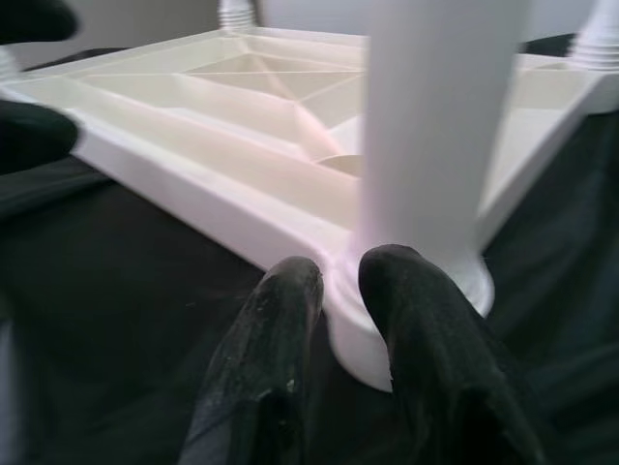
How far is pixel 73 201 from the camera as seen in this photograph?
0.25 metres

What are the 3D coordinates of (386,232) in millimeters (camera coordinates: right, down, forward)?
(21, 2, 107)

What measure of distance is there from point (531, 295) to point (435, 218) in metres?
0.08

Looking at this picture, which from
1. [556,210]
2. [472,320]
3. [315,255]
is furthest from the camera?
[556,210]

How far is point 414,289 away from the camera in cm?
7.3

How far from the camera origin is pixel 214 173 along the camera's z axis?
0.19 m

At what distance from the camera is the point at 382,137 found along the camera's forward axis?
0.308 ft

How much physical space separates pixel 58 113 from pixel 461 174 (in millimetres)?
137

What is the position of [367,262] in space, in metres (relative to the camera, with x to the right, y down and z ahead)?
(0.013, 0.009, 0.091)

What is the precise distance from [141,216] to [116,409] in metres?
0.12

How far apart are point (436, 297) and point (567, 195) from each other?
18.5 cm

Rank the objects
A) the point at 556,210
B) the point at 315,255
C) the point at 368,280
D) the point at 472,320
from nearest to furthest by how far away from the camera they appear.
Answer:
the point at 472,320, the point at 368,280, the point at 315,255, the point at 556,210

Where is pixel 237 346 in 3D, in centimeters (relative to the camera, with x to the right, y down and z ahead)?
(-1.2, 2.0, 6.3)

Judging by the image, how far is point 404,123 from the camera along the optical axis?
89 mm

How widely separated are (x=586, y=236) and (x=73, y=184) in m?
0.29

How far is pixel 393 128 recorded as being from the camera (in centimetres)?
9.1

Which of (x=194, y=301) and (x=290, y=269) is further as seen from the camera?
(x=194, y=301)

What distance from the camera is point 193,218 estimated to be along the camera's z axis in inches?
7.94

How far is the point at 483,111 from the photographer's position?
8.9 centimetres

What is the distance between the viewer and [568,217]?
19.5 cm

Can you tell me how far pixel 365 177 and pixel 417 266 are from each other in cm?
3.3

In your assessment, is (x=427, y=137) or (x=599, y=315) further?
(x=599, y=315)
